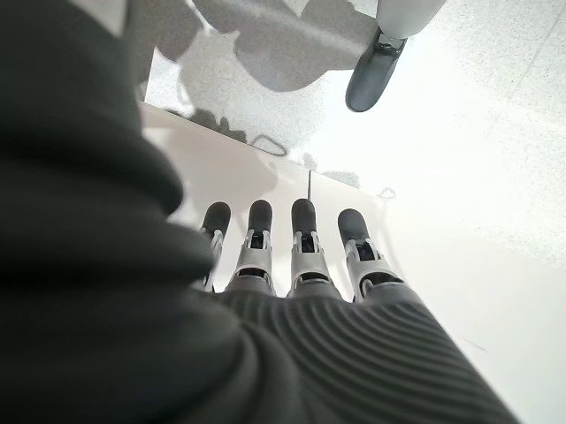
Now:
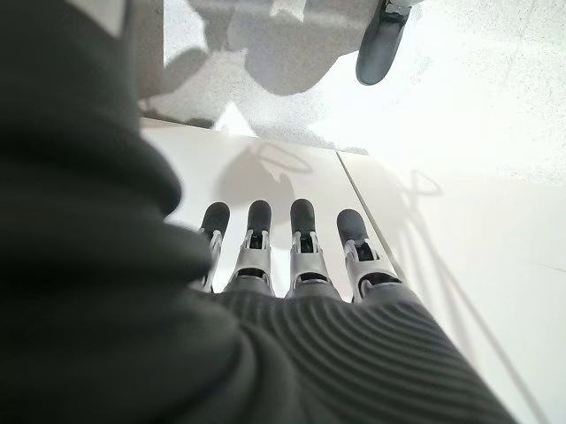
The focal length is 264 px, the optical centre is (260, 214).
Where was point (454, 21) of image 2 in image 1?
[449, 69]
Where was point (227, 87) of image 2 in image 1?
[217, 81]
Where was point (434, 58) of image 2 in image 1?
[423, 101]
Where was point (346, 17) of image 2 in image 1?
[346, 40]
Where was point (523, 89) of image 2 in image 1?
[501, 149]
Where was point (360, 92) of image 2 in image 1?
[348, 116]
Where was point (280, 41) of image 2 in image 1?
[278, 48]
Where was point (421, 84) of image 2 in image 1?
[406, 123]
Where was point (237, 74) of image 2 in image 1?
[229, 71]
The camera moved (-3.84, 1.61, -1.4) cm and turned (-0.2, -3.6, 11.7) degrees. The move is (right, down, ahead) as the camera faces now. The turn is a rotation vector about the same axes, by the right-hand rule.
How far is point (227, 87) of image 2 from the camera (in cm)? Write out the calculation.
Match in image 1: (217, 81)
Lens distortion: small
Without the rotation = (217, 81) rotated by (0.2, 3.6, -11.7) degrees = (208, 91)
Disparity in x = 208 - 227 = -19 px
Pixels from centre = 208 - 260 = -52 px
Depth = (focal length * move right - pixels from centre * move ahead) / disparity = (264 * (-3.84) - (-52) * (-1.4)) / (-19) = (-1013.76 - 72.8) / (-19) = -1086.56 / (-19) = 57.2 cm
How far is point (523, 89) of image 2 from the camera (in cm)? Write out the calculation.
Match in image 1: (501, 149)
Lens distortion: small
Without the rotation = (501, 149) rotated by (0.2, 3.6, -11.7) degrees = (514, 92)
Disparity in x = 514 - 523 = -9 px, too small to triangulate
Depth: about 49.7 cm
